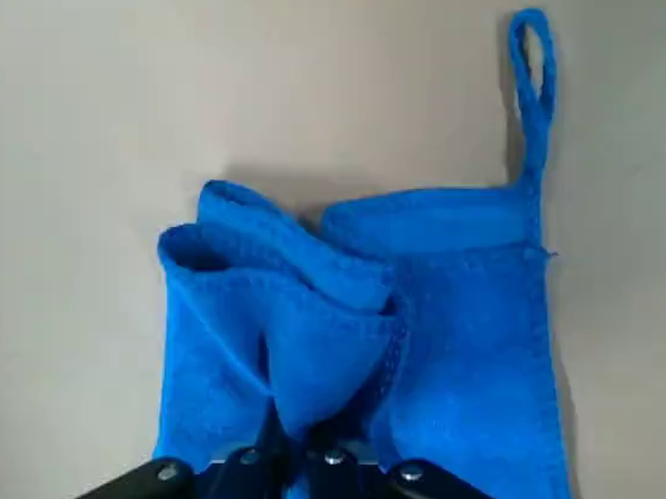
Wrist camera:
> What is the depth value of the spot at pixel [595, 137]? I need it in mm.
125 millimeters
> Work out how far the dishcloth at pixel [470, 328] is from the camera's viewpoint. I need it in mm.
141 millimeters
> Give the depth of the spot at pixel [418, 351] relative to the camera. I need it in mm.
141 millimeters
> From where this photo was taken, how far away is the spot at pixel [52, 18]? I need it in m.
0.147 meters
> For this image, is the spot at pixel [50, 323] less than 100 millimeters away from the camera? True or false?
false
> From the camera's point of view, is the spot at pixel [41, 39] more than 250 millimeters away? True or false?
false
